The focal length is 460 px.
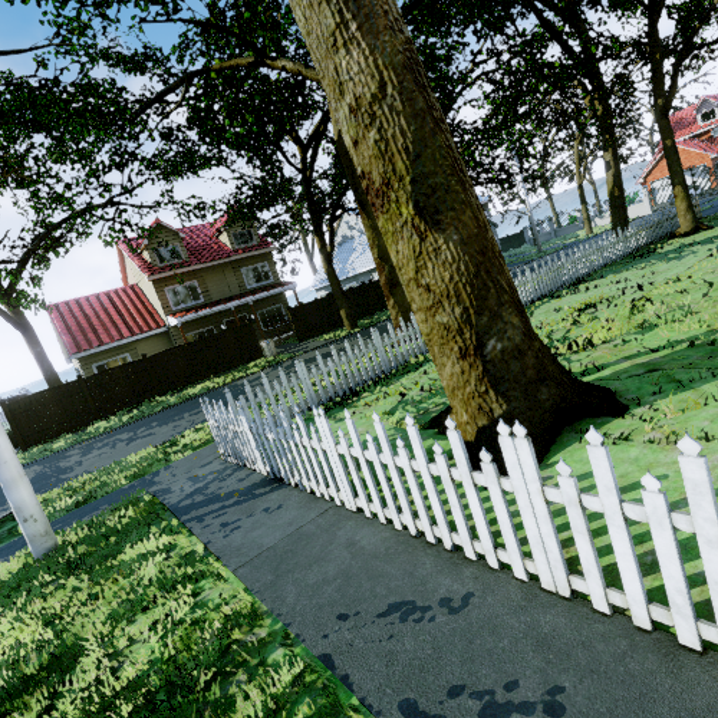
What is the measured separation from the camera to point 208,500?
21.0 feet

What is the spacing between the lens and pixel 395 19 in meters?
4.40

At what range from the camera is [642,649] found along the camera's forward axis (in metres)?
2.28

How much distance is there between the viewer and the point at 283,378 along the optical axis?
902cm

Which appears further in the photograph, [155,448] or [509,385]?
[155,448]

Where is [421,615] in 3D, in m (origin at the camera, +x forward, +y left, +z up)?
(3.01, -0.41, -1.67)

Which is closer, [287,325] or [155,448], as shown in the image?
[155,448]

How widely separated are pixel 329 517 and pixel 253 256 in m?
28.5

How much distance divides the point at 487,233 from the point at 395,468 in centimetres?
254

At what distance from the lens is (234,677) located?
3.08 meters

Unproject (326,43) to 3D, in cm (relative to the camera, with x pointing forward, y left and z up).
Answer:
(443, 31, 308)

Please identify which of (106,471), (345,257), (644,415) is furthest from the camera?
(345,257)

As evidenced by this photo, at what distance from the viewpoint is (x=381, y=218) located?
4.80 m

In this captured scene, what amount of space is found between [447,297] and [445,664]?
3084 mm

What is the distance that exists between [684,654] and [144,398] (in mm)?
23512

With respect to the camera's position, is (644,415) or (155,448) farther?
(155,448)

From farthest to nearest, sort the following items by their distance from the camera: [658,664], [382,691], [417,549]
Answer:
[417,549], [382,691], [658,664]

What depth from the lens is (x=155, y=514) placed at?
656 centimetres

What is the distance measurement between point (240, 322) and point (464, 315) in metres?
27.4

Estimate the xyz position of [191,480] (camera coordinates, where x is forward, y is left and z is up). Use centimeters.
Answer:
(769, 275, -199)

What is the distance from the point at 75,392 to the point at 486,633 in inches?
891

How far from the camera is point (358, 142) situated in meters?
4.62

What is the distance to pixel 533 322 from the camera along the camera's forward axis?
1040cm
